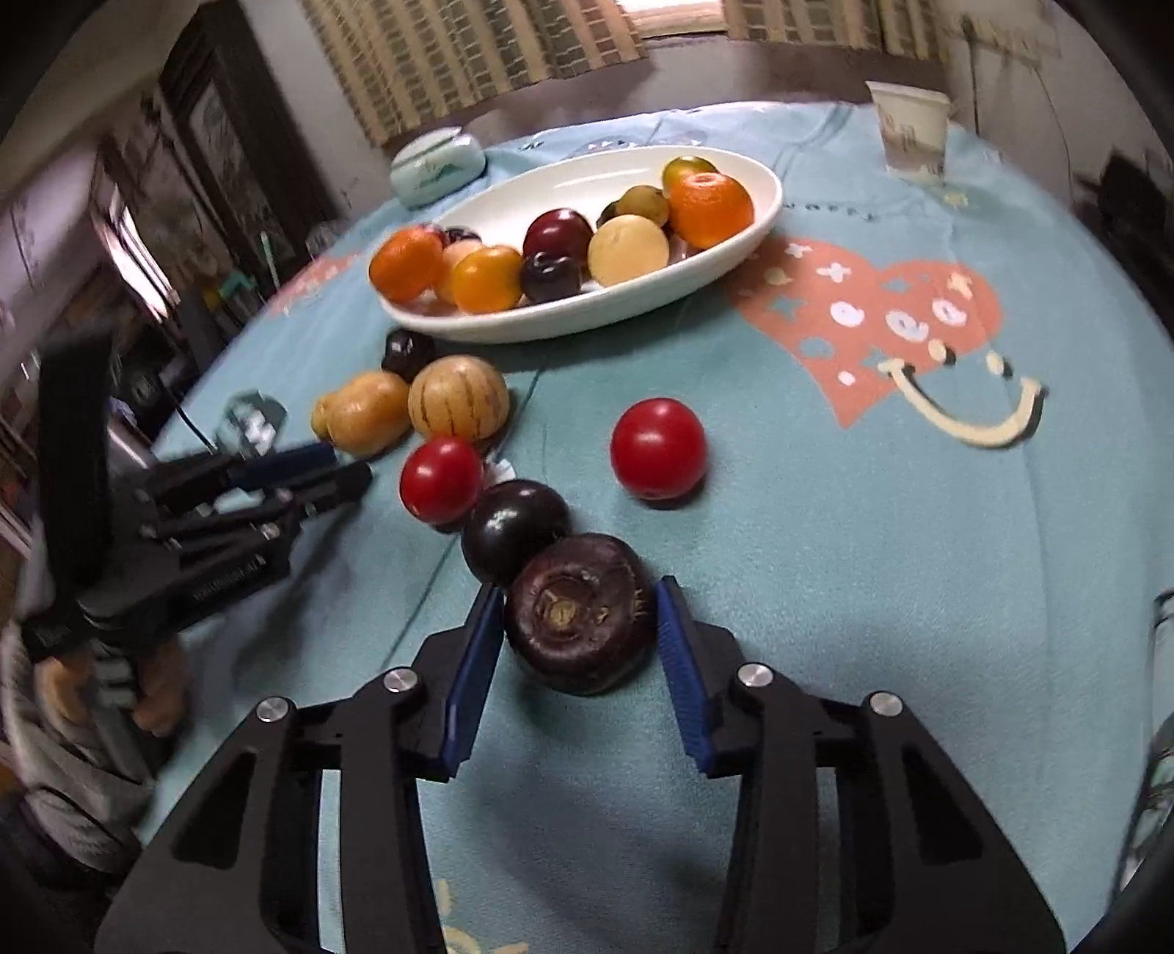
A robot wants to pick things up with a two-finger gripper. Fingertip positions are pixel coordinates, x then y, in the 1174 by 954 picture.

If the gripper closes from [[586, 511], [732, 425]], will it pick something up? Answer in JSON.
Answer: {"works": true}

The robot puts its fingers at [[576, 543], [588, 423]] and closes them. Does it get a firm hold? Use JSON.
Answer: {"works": false, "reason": "misses"}

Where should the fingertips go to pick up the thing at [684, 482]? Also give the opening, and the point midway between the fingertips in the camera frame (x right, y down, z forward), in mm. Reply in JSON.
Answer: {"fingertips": [[586, 484], [741, 445]], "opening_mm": 52, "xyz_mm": [26, -5, 144]}

